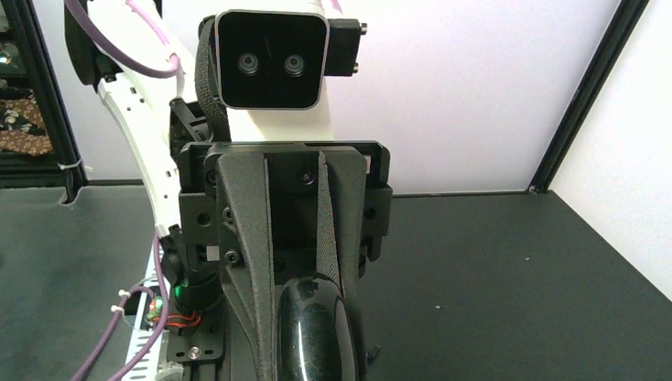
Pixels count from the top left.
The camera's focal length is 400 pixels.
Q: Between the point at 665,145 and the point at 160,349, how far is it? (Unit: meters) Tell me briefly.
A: 0.855 m or so.
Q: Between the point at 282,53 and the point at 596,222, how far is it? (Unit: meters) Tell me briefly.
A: 0.887 m or so.
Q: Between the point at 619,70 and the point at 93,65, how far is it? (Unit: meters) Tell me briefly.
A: 0.889 m or so.
